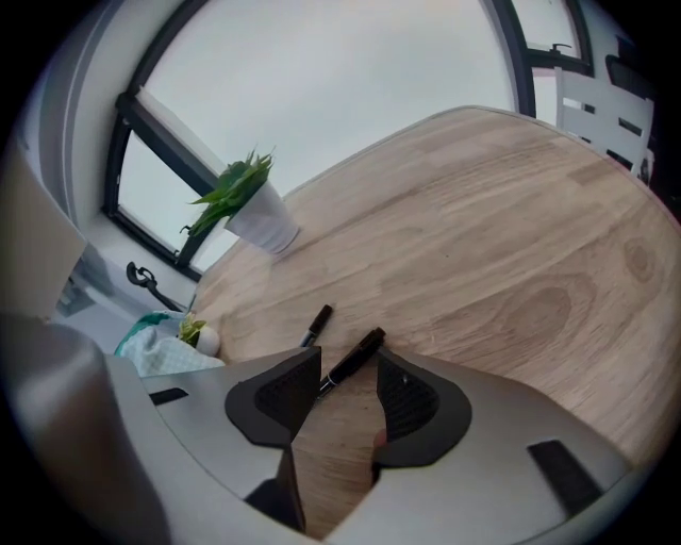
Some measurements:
Of the spot at pixel (220, 283) and the spot at pixel (347, 240), the one with the larger depth is the spot at pixel (220, 283).
Taking the spot at pixel (429, 256) as the reference, the spot at pixel (350, 131) is farther away by 45.1 centimetres.
The distance from the camera to the spot at pixel (353, 327) comes out to 12.7 centimetres.
The z-distance from the camera to the spot at pixel (442, 214) is 13.7 centimetres.
Along the camera's viewing axis, the spot at pixel (497, 260) is 9.2 centimetres out.
The direct distance between the spot at pixel (350, 131) and the spot at pixel (429, 256) works out to 75.0 centimetres.
